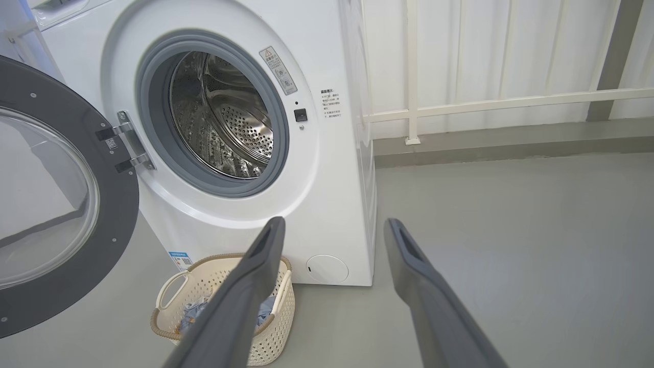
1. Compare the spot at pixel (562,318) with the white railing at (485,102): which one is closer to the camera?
spot at pixel (562,318)
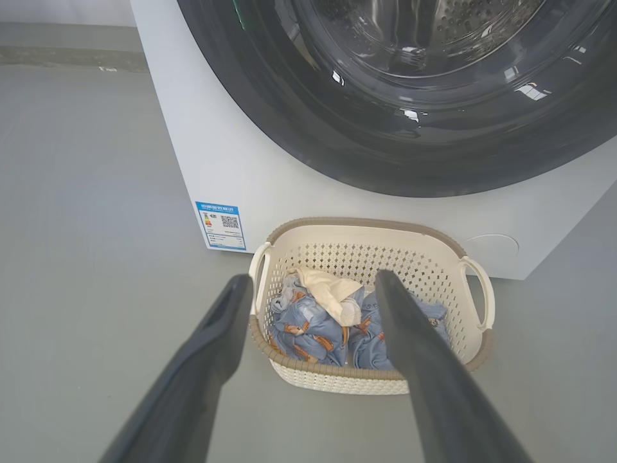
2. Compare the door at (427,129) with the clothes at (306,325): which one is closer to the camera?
door
